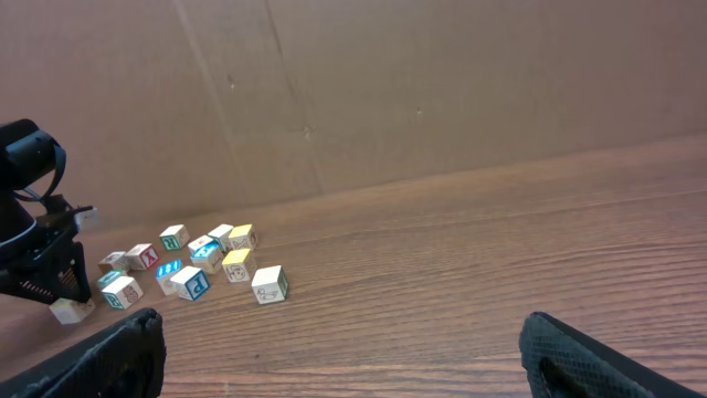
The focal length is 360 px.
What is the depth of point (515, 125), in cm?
57.4
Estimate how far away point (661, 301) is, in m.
0.294
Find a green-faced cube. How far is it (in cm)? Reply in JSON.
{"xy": [175, 236], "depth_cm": 58.3}
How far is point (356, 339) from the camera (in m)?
0.334
